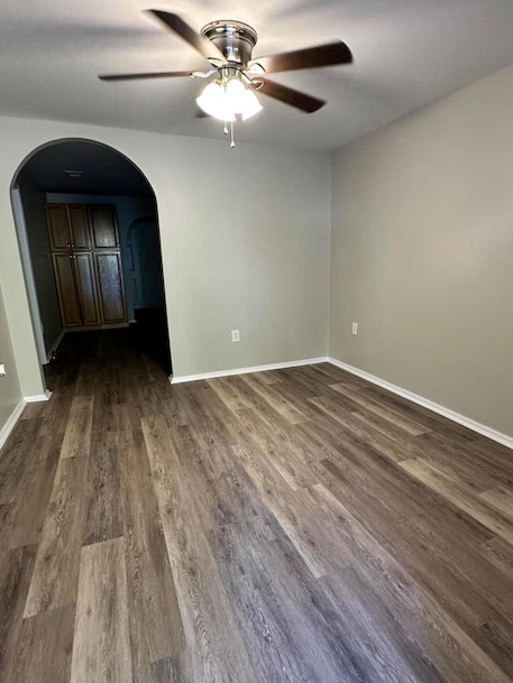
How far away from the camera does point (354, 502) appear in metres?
1.93

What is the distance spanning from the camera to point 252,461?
7.78 ft

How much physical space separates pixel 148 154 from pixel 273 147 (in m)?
1.20

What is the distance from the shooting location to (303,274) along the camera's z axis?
163 inches

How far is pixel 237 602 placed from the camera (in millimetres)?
1416

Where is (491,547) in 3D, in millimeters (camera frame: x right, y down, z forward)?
(1036, 910, 1595)

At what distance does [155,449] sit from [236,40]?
233cm

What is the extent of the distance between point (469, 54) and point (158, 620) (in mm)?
3028

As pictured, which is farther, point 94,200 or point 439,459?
point 94,200

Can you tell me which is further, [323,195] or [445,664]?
[323,195]

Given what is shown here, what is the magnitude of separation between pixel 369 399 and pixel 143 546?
2180 mm

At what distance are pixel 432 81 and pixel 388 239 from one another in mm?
1190

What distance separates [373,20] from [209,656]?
8.64ft

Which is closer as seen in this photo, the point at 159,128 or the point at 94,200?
the point at 159,128

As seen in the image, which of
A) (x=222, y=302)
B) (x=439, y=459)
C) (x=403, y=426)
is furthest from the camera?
(x=222, y=302)

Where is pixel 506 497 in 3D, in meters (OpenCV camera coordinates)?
(1.33, 0.83, 1.91)

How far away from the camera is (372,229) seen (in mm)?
3462

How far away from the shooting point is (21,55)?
2103 millimetres

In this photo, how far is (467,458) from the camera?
2.28 meters

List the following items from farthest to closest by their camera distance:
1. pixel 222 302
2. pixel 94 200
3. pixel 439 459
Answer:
pixel 94 200, pixel 222 302, pixel 439 459

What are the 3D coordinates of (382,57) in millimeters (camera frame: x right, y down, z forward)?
(690, -1537, 2047)

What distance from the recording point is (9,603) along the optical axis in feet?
4.82

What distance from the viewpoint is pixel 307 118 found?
2.95m
